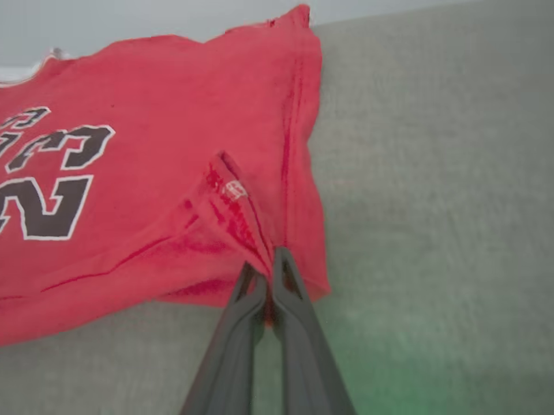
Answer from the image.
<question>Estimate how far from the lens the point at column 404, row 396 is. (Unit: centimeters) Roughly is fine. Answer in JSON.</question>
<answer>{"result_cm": 11}</answer>
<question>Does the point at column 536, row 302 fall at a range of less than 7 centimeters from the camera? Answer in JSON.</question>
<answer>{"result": false}</answer>
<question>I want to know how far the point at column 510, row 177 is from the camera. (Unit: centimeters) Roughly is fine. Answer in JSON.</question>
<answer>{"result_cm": 15}</answer>
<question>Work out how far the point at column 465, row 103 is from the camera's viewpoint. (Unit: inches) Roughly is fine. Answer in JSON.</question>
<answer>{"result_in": 7}</answer>
